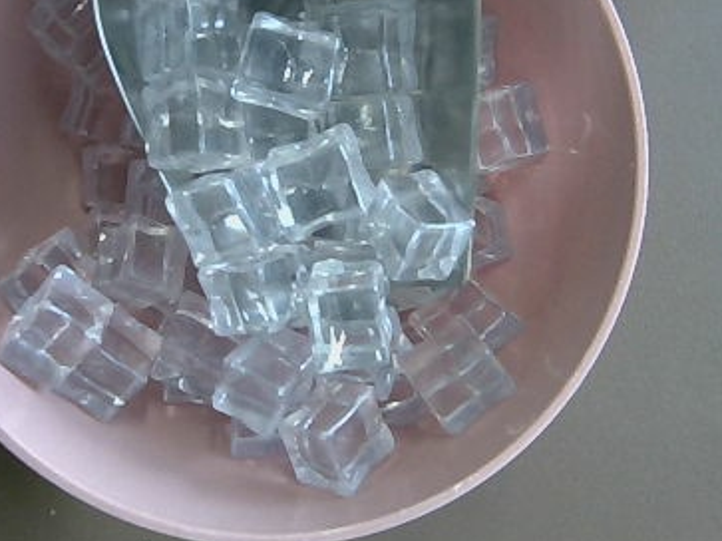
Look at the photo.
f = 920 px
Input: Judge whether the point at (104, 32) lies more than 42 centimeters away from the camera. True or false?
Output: false
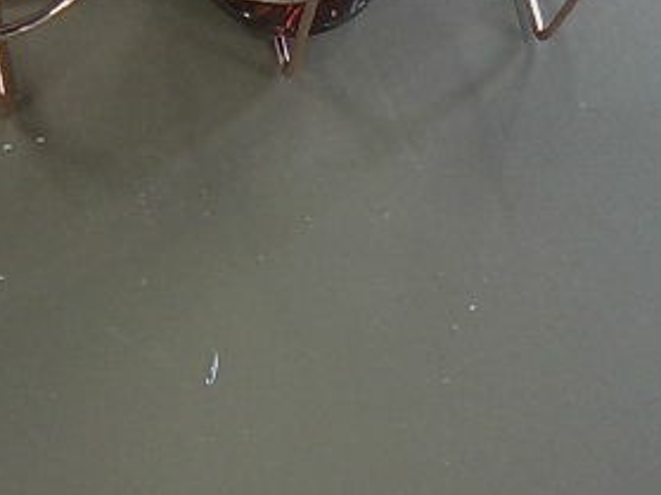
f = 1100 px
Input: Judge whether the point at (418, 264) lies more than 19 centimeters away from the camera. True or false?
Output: true
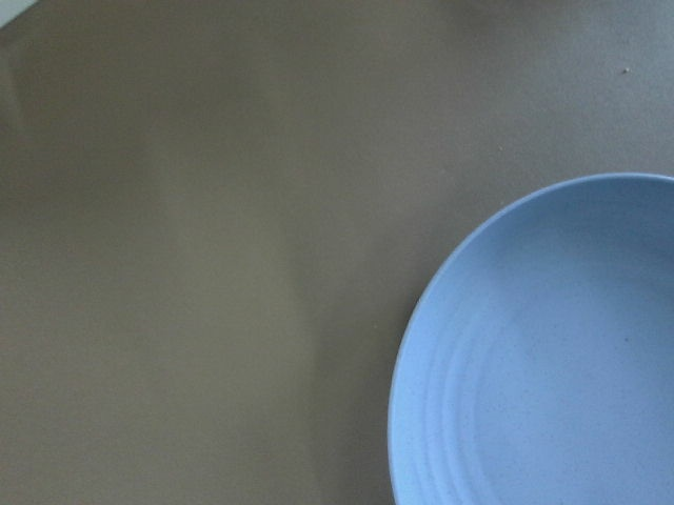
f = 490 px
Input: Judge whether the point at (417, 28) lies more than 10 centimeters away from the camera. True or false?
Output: true
